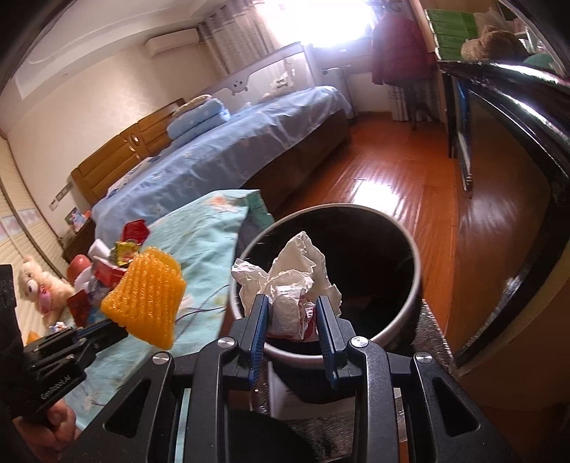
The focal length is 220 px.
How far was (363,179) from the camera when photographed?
1164 mm

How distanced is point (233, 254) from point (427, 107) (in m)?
2.263

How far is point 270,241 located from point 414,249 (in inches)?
6.94

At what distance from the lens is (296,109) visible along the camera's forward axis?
105.6 centimetres

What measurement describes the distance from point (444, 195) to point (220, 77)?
10.964ft

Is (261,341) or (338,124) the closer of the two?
(261,341)

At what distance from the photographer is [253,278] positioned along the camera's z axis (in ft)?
0.432

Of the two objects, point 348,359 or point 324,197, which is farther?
point 324,197

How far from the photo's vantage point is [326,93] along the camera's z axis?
1.243 metres

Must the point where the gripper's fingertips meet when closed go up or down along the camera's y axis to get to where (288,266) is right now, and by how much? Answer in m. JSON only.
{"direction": "up", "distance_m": 0.022}

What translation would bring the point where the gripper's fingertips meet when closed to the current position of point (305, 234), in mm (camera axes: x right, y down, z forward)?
(9, -43, 19)

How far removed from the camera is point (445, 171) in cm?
99.4

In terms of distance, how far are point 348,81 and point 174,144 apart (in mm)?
1927

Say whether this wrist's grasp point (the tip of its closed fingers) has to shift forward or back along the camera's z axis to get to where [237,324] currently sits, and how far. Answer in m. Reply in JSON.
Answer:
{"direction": "back", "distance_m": 0.038}

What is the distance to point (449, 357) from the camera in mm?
232

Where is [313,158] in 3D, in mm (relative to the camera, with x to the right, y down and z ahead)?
(145, -526, 1263)

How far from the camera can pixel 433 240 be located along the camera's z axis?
719 mm

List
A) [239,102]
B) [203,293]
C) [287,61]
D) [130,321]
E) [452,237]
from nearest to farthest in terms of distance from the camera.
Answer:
[130,321] < [203,293] < [452,237] < [287,61] < [239,102]

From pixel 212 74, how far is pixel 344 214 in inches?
142.55

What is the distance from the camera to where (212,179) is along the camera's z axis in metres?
0.753

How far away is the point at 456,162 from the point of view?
0.693 metres

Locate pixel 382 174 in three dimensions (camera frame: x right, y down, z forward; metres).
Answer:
(0.536, -0.405, 1.149)

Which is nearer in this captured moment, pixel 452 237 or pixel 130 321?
pixel 130 321

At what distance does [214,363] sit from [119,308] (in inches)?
4.45

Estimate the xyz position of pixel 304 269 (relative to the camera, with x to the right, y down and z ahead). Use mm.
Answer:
(9, 15, 134)

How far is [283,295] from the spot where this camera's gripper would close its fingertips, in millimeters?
21

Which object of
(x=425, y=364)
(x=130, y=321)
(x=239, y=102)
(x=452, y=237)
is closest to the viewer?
(x=425, y=364)
